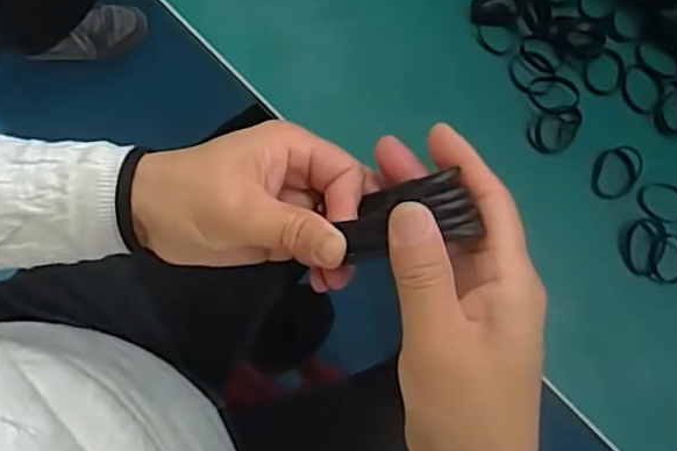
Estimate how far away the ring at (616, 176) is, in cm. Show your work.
Edges: (616, 147), (616, 199)
Actual size ≈ 2.9 cm
Size in pixels = 199 − 147 = 52 px
Focal length ≈ 660 px
Depth = focal length × actual size / size in pixels = 660 × 2.9 / 52 = 36.8 cm
